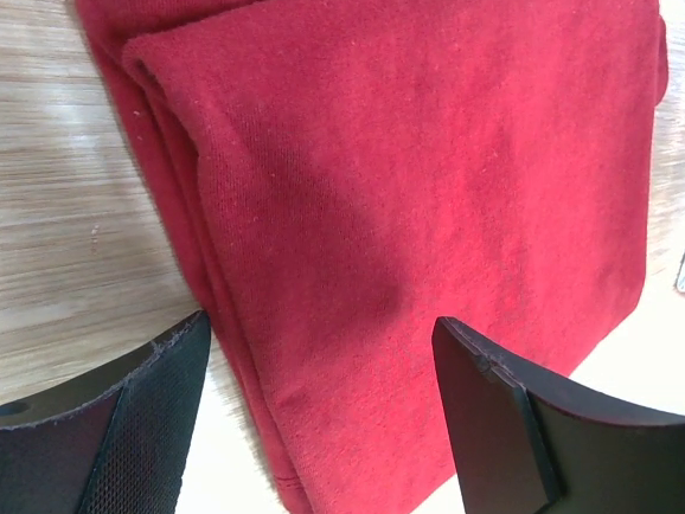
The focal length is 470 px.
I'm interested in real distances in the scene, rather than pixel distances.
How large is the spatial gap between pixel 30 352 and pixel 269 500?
117 mm

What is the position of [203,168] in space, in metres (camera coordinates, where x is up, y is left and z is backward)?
(0.020, 0.031, -0.105)

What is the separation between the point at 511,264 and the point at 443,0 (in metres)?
0.103

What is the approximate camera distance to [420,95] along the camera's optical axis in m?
0.142

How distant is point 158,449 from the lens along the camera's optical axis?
0.331ft

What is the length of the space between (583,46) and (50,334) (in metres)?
0.220

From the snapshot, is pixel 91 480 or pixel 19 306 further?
pixel 19 306

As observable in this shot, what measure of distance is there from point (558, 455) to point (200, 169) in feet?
0.294

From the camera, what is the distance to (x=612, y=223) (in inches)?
9.40

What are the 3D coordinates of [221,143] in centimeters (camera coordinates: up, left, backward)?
(2.5, 2.7, -10.3)

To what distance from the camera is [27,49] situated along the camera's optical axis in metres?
0.106

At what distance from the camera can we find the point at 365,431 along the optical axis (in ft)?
0.562

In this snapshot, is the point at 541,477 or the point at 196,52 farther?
the point at 196,52

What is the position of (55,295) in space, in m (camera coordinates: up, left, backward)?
(-0.010, 0.077, -0.123)

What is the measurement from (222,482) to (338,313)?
3.41 inches

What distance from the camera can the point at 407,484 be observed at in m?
0.194

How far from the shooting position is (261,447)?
181mm

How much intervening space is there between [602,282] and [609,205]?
0.135 feet

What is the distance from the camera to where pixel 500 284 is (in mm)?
191

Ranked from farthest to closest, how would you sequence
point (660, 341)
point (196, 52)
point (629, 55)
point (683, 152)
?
point (660, 341) > point (683, 152) > point (629, 55) > point (196, 52)

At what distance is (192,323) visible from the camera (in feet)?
0.433

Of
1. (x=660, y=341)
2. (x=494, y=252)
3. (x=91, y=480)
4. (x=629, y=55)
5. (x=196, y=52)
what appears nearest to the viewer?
(x=91, y=480)

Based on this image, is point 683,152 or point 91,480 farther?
point 683,152
